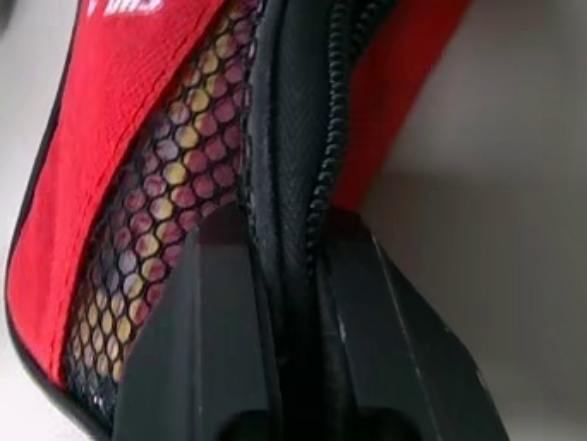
farther item, pixel (117, 115) vs pixel (402, 421) = pixel (117, 115)
pixel (292, 24) distance to camera = 0.08 m
Euclidean pixel (568, 86)–pixel (402, 421) = 0.07 m
pixel (431, 398) distance to camera = 0.07 m
pixel (117, 115) distance from pixel (431, 398) = 0.07 m
farther of pixel (249, 249) and pixel (568, 86) = pixel (568, 86)
